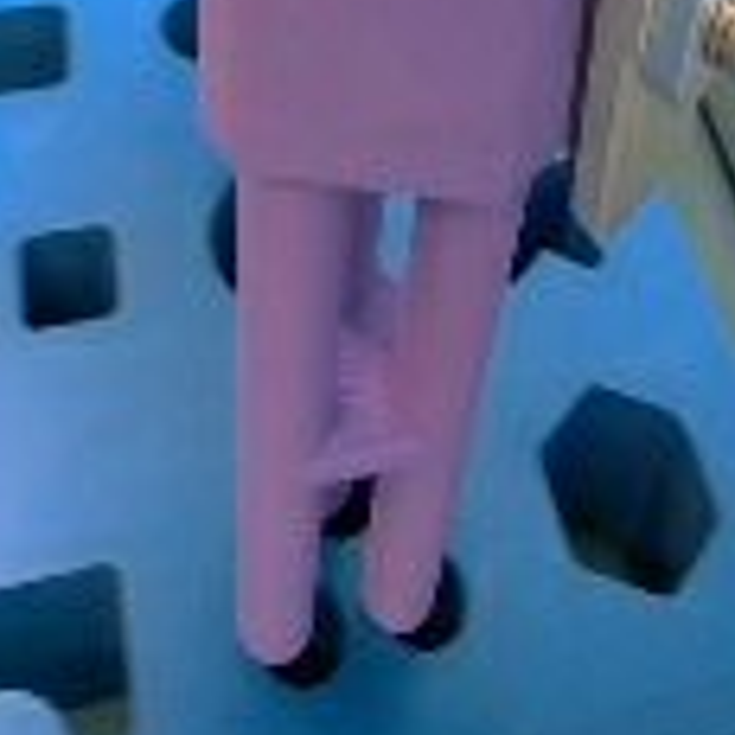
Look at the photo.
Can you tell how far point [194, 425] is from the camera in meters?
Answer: 0.233 m
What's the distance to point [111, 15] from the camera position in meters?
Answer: 0.295 m
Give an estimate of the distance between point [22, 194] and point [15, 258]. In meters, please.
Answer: 0.016 m
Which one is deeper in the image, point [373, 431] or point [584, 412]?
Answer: point [584, 412]
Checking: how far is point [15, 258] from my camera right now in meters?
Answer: 0.251 m
